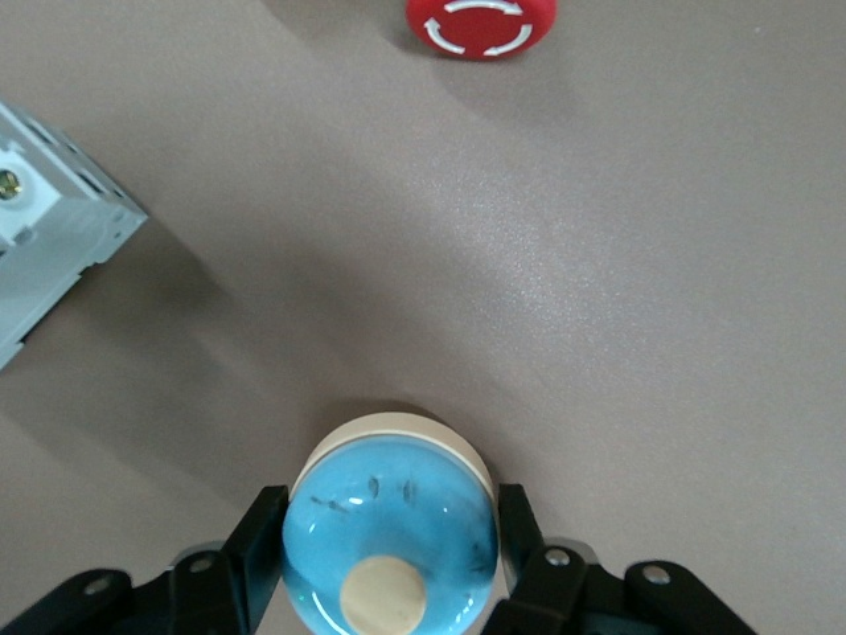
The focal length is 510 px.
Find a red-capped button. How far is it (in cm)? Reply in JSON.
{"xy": [471, 29], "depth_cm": 13.4}
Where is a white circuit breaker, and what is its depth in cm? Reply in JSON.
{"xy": [66, 217], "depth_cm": 12.2}
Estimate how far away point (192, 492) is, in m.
0.164
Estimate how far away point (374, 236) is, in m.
0.155
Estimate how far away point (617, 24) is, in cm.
15.0
